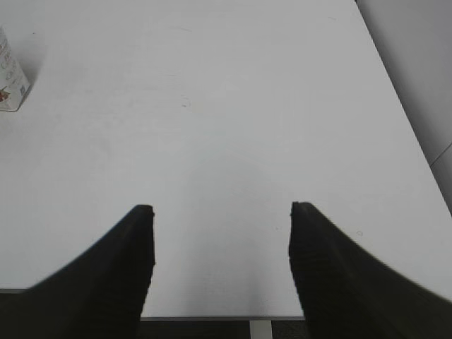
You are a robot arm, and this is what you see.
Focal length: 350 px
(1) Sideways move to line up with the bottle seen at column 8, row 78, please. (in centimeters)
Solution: 24.6 cm to the left
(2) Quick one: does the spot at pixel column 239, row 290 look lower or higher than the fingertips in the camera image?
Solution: lower
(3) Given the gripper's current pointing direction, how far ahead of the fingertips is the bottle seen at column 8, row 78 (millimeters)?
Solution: 317 mm
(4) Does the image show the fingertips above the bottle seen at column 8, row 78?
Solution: no
